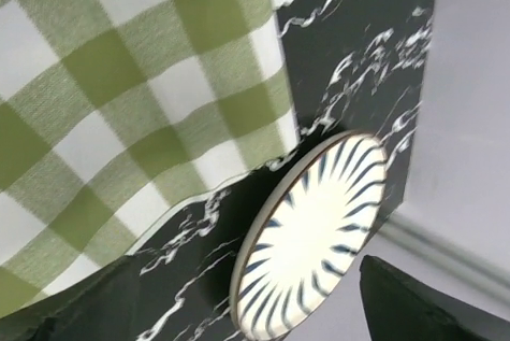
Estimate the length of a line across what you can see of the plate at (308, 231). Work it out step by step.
Actual size ≈ 19.3 cm
Edge pixels: (244, 334), (370, 135)
Size in pixels = √((370 − 244)² + (334 − 135)²) = 236 px
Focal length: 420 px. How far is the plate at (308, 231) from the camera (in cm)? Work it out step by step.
Depth = focal length × actual size ÷ size in pixels = 420 × 19.3 ÷ 236 = 34.3 cm
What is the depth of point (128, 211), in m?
0.211
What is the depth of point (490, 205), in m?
0.469
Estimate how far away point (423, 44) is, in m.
0.381
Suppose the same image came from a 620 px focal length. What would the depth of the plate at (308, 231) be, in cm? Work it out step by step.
Depth = focal length × actual size ÷ size in pixels = 620 × 19.3 ÷ 236 = 50.7 cm
